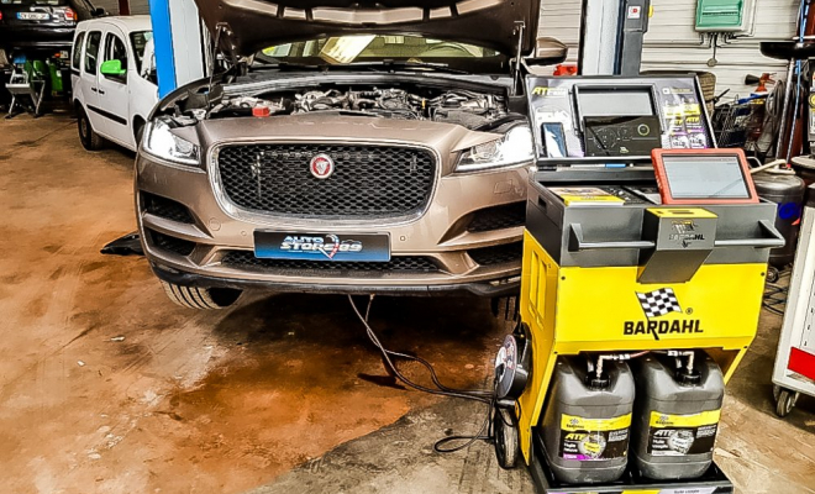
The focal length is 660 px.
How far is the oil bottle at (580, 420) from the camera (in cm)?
173.5
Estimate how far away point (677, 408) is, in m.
1.74
